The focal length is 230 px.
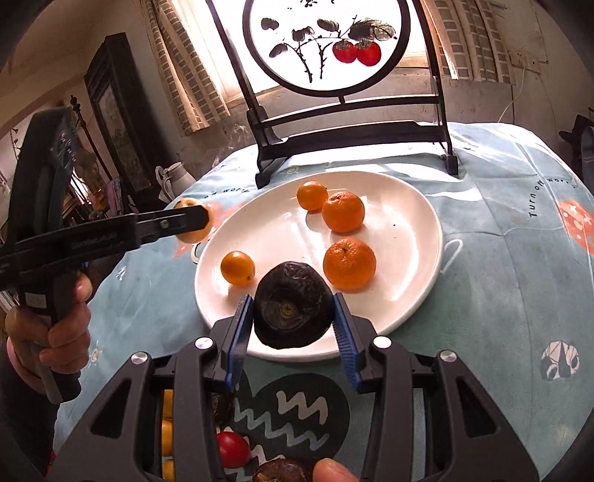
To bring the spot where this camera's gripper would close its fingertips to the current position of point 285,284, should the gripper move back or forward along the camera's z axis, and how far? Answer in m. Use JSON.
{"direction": "back", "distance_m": 0.019}

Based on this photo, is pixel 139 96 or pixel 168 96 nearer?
pixel 168 96

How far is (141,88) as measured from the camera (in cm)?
101.8

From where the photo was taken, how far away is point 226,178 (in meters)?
0.51

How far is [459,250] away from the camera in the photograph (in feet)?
0.59

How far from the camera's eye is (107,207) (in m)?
1.98

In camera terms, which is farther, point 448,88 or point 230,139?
point 230,139

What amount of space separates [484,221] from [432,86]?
241 millimetres

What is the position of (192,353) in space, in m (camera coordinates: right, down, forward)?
(-0.037, 0.040, 0.069)

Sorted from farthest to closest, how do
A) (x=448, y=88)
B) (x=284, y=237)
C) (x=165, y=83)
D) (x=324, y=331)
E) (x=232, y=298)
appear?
(x=165, y=83) → (x=448, y=88) → (x=284, y=237) → (x=232, y=298) → (x=324, y=331)

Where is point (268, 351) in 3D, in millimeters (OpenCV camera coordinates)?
(-17, 72, 139)

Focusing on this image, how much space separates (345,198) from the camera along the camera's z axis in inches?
9.01

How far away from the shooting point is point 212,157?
1284 mm

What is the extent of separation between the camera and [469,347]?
0.12m

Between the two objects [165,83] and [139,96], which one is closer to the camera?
[165,83]

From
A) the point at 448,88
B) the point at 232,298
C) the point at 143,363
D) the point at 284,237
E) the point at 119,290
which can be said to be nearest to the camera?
the point at 143,363

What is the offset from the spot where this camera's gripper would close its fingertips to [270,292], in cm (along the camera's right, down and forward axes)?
(-1.3, -1.1, -1.8)

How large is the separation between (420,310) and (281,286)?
0.395ft

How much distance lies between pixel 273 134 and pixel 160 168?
0.96 m

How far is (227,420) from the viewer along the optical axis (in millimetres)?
135

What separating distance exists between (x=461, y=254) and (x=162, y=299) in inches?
13.89

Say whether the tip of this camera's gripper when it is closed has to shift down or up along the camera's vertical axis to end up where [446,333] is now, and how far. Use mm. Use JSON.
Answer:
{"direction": "down", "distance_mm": 32}

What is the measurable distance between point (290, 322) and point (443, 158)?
14.54 inches

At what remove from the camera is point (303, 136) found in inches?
15.84

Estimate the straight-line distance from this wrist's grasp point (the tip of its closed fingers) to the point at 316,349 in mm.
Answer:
36

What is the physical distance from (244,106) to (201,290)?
1.09 m

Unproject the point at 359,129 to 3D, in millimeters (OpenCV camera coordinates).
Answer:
(116, -199, 359)
